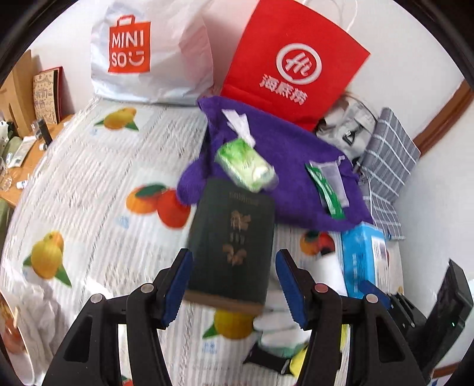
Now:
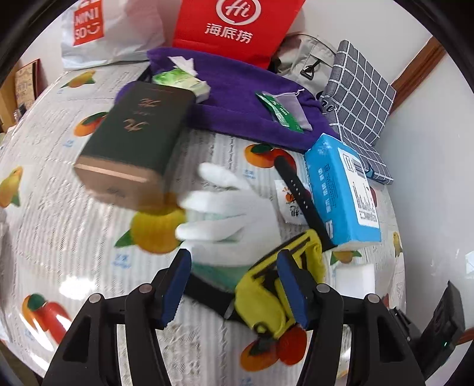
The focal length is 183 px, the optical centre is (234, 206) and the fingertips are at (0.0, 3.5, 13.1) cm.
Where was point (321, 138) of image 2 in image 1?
[359, 228]
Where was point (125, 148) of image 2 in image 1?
[234, 284]
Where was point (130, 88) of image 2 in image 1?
[211, 188]
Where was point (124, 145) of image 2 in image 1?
[232, 281]
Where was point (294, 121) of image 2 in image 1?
[337, 201]
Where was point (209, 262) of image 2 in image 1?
[278, 343]
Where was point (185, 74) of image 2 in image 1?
[248, 148]
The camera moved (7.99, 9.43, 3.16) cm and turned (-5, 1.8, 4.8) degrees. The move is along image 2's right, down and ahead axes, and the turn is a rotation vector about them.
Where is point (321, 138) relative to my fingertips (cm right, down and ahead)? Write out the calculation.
Match in image 1: (359, 228)
Lens distortion: too large to triangulate
Depth by eye ~ 22.9 cm
Right of the camera ~ 12.6 cm
Down from the camera ~ -9.8 cm
From the fingertips = (right, down, depth) - fingertips = (12.6, -9.8, 22.9) - (0.0, 3.5, 13.1) = (12.6, -13.3, 9.8) cm
Would closing now pinch that exact spot? no
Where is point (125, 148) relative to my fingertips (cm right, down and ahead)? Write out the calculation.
Match in image 1: (234, 284)
Lens distortion: too large to triangulate
Depth by eye ~ 11.3 cm
Right of the camera ~ -8.1 cm
Down from the camera ~ -4.3 cm
From the fingertips = (right, down, depth) - fingertips = (-8.1, -4.3, 11.3) - (0.0, 3.5, 13.1) = (-8.1, -7.8, -1.8) cm
Would closing now pinch that exact spot? no
